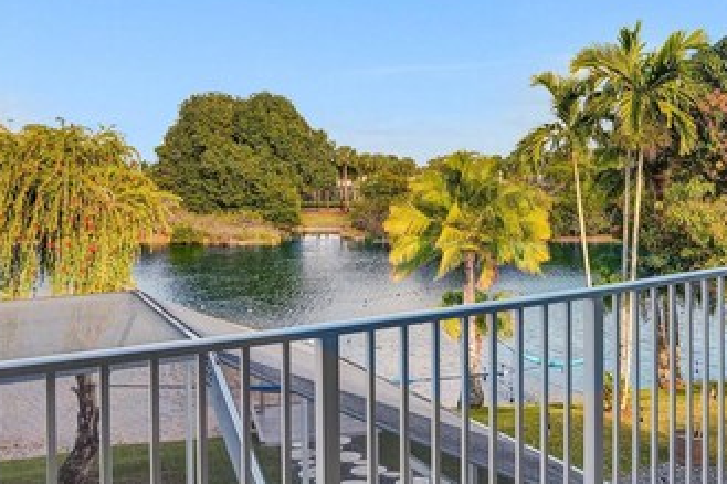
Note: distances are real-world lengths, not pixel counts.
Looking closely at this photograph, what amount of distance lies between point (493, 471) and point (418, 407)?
8150mm

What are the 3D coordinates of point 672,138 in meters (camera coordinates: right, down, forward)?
(5.66, -1.91, 12.79)

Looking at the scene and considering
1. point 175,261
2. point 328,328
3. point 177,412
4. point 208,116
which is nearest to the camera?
point 328,328

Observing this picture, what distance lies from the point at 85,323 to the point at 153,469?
7621 mm

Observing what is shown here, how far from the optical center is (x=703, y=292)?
2.46m

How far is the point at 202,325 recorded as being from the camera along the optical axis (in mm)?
9829

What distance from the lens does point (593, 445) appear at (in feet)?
7.26

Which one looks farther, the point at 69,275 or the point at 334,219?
the point at 334,219

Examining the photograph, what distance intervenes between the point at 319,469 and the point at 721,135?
39.6 feet

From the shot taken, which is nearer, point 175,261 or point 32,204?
point 32,204

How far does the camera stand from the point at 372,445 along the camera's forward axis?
189 cm

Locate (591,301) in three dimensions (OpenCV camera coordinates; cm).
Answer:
(71, 18, 221)

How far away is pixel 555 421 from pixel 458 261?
13.1 feet

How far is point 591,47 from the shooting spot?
14.6 metres

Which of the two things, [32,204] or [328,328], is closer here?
[328,328]

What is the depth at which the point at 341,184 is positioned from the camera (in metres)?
19.2

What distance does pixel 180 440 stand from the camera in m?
12.3

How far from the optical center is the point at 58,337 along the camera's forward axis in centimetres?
900

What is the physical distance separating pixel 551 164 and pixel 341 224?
5.44 m

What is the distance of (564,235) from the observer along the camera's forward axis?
18.2 m

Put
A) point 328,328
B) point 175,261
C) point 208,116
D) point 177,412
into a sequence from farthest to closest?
point 208,116 > point 175,261 > point 177,412 > point 328,328

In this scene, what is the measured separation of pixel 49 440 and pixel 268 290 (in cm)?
1576

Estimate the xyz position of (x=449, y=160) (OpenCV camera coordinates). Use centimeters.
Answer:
(192, -182, 1569)
